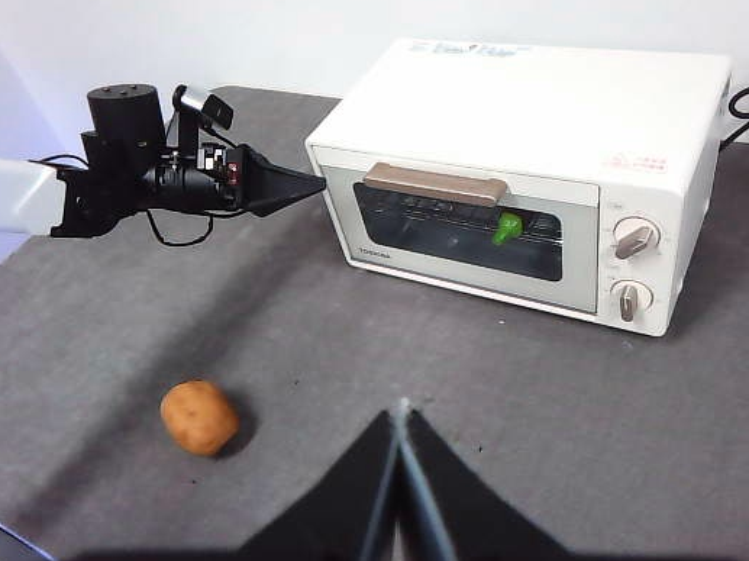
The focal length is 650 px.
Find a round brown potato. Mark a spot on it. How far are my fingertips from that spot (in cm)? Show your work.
Where the fingertips would meet: pixel (400, 425), depth ≈ 13.4 cm
Round brown potato: pixel (199, 415), depth ≈ 62.7 cm
Forward = object depth − fingertip depth = 62.7 − 13.4 = 49.3 cm
Right of the fingertips ≈ -19.4 cm
Down from the fingertips ≈ 8.6 cm
Total distance = √(forward² + right² + down²) = √(49.3² + (-19.4)² + 8.6²) = 53.7 cm
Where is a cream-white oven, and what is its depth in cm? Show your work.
Pixel: (549, 92)
Edge pixels: (484, 296), (532, 45)
Apparent size = √((532 − 484)² + (296 − 45)²) = 256 px
Real size ≈ 26.7 cm
Depth = focal length × real size ÷ apparent size = 650 × 26.7 ÷ 256 = 67.8 cm
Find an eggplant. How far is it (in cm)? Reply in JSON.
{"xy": [506, 228], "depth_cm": 61.6}
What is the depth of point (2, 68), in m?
1.49
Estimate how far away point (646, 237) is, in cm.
53.6
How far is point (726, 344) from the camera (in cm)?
63.9
